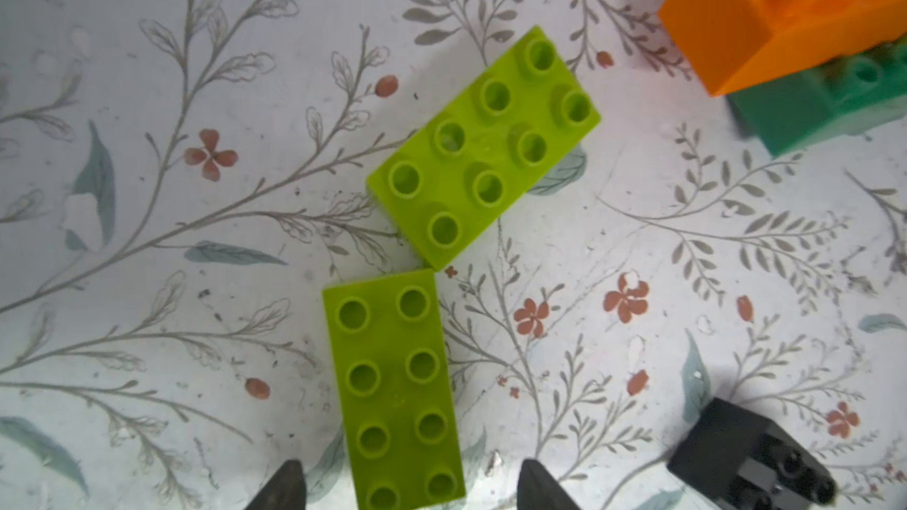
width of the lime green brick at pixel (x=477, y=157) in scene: 0.030 meters
